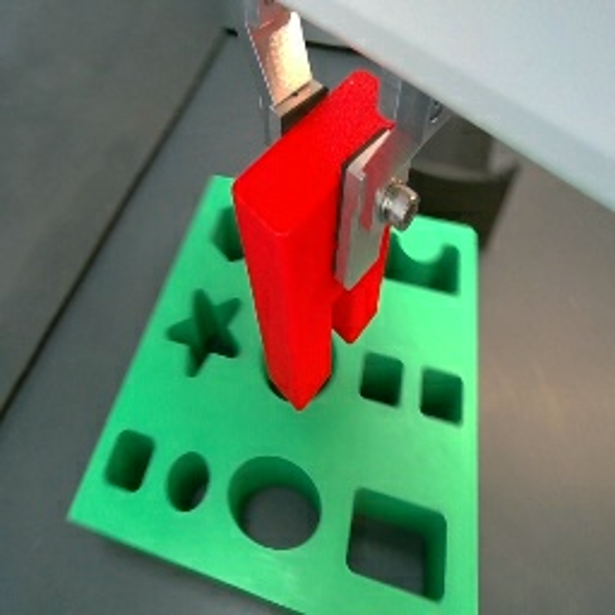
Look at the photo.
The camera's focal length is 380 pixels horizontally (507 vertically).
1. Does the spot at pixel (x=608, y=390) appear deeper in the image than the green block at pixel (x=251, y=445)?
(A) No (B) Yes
(B) Yes
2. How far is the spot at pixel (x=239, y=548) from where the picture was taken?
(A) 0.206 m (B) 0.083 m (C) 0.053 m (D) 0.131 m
(A) 0.206 m
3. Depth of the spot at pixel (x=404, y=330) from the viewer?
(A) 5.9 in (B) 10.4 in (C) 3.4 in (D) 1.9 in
(B) 10.4 in
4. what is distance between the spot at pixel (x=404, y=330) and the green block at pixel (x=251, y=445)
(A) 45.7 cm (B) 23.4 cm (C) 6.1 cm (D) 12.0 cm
(D) 12.0 cm
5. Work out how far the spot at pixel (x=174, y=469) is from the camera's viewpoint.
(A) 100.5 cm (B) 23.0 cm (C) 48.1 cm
(B) 23.0 cm
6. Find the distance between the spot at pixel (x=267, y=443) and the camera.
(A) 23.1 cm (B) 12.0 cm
(A) 23.1 cm
